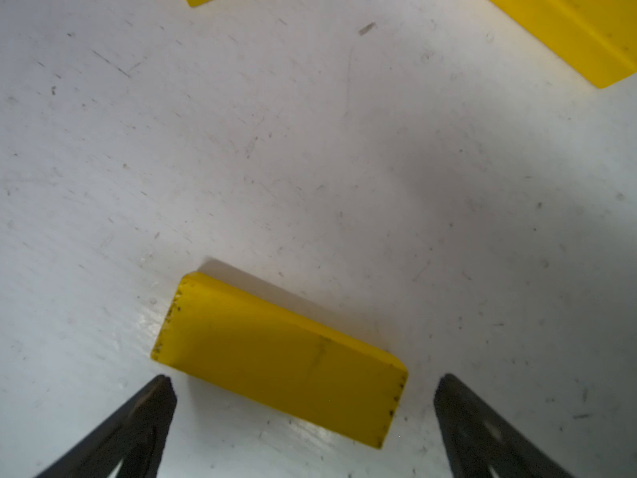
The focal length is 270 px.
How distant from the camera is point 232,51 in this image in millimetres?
107

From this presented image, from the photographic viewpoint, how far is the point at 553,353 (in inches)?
4.99

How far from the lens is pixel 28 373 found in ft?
0.312

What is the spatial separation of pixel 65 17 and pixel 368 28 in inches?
4.75

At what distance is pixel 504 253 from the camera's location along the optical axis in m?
0.124

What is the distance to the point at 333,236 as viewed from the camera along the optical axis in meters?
0.113

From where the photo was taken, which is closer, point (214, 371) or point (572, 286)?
point (214, 371)

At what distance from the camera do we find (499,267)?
0.123 meters

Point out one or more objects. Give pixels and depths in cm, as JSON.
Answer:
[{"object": "yellow bar", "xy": [280, 359], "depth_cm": 9.5}]

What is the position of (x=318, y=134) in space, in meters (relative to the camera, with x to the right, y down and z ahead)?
(0.000, -0.041, 0.112)

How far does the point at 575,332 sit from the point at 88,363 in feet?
0.681

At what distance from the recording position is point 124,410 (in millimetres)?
73

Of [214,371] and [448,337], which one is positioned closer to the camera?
[214,371]

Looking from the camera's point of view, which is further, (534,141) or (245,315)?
(534,141)

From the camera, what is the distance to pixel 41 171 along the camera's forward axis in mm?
96

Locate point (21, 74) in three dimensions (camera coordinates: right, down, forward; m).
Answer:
(-0.114, -0.059, 0.096)

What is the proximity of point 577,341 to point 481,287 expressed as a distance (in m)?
0.052

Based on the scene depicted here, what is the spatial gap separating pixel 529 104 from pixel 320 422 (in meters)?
0.153
